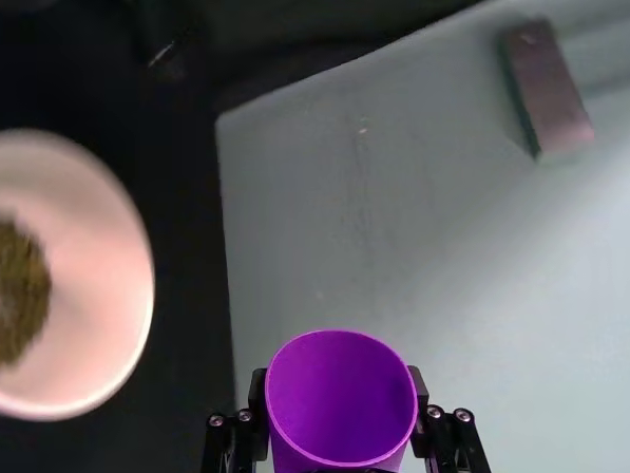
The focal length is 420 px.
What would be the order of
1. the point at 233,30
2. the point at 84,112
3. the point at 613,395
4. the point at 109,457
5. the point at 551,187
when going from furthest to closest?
the point at 233,30, the point at 551,187, the point at 613,395, the point at 84,112, the point at 109,457

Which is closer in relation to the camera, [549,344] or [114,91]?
[114,91]

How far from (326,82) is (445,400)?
67.4 centimetres

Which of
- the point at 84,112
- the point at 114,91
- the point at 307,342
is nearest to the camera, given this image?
the point at 307,342

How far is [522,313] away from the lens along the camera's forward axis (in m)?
0.69

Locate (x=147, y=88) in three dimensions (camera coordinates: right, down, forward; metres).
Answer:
(-0.183, -0.162, 0.445)

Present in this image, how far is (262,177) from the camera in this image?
0.90 meters

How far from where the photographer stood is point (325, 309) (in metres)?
0.79

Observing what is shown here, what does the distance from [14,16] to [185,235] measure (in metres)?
0.24

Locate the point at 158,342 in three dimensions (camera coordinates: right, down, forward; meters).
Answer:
(-0.145, 0.098, 0.382)

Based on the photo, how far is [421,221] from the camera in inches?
30.59

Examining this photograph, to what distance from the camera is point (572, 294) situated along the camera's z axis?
68.1 cm

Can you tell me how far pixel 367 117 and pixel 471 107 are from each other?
0.659ft

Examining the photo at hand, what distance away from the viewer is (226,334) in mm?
490

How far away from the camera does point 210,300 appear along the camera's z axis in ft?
1.56

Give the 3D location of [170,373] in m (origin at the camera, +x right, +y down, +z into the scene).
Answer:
(-0.136, 0.128, 0.388)

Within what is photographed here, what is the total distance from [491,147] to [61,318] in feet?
2.44

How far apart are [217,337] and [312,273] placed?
0.36 m

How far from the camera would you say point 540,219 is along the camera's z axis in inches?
28.45

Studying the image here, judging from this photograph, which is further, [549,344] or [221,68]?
[221,68]

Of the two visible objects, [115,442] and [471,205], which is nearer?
[115,442]

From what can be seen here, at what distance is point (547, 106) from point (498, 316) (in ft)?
1.27

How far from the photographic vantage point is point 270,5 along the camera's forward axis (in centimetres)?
80.2
